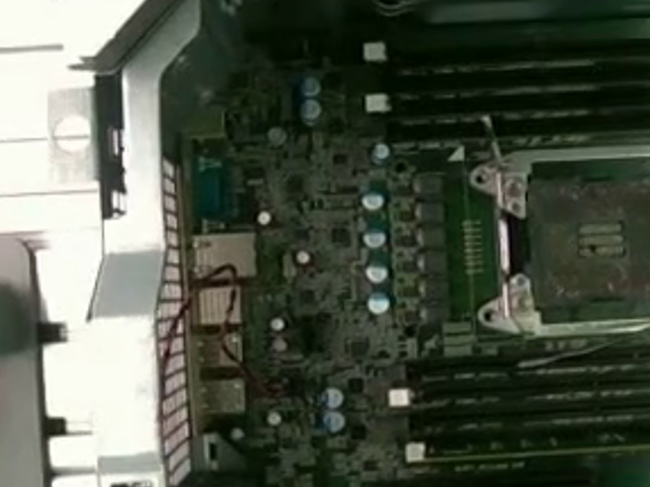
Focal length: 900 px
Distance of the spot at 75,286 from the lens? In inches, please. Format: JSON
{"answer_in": 15.2}
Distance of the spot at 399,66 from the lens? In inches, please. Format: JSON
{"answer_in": 14.2}
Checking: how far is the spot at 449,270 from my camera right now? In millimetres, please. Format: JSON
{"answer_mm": 360}
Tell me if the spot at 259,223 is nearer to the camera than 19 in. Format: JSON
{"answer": true}
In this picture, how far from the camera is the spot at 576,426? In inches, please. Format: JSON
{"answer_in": 14.0}
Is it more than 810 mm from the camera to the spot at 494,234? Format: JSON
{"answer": false}
